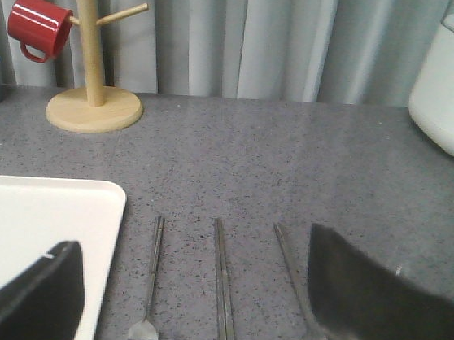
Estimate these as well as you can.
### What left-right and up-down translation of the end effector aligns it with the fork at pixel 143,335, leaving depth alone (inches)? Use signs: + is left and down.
(+1.7, +7.0)

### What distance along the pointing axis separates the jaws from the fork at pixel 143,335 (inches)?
6.2

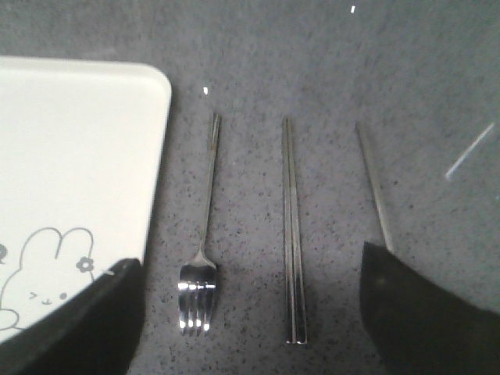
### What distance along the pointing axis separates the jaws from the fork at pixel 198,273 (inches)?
5.0

